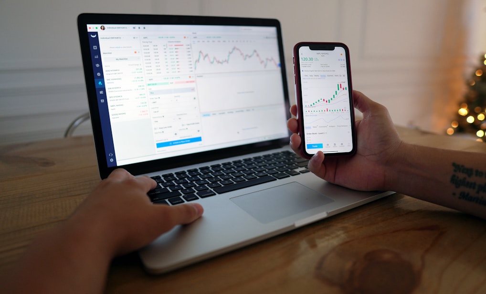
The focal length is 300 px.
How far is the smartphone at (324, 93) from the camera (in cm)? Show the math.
Opposite edges: (319, 42), (328, 155)
Physical size parallel to the image plane ≈ 22.2 cm
Size in pixels = √((328 - 319)² + (155 - 42)²) = 113 px
Distance from the camera = focal length · physical size / size in pixels = 300 · 22.2 / 113 = 58.9 cm
